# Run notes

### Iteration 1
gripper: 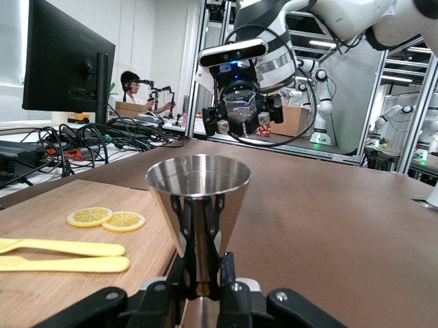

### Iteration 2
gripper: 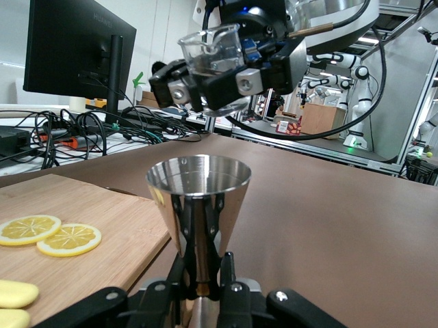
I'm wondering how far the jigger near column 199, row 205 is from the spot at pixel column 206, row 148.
0.901 m.

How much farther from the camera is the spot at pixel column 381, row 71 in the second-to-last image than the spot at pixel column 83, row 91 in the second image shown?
1.061 m.

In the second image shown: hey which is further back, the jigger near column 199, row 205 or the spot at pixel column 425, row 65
The spot at pixel column 425, row 65.

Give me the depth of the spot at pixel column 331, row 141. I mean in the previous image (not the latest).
2.785 m.

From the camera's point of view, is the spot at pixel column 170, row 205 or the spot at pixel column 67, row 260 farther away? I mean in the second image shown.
The spot at pixel column 67, row 260.

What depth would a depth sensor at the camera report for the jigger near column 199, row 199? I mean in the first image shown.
0.105 m.

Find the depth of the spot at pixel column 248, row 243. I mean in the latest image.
0.382 m.

